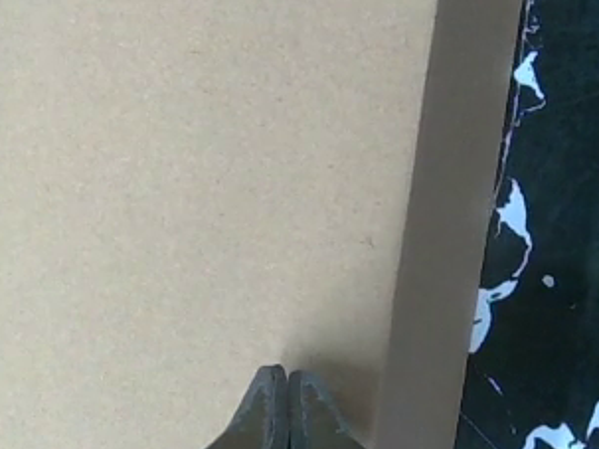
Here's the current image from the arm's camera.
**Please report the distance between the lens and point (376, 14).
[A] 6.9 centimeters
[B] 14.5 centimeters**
B

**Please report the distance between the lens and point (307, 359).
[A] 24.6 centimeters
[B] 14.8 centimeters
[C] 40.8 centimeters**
B

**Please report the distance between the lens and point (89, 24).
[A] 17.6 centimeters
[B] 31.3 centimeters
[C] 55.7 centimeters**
A

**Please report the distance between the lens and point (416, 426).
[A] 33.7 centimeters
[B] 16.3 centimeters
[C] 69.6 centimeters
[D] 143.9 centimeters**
B

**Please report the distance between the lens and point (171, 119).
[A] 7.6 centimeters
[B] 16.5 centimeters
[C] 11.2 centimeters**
B

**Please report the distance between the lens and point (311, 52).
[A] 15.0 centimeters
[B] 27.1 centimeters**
A

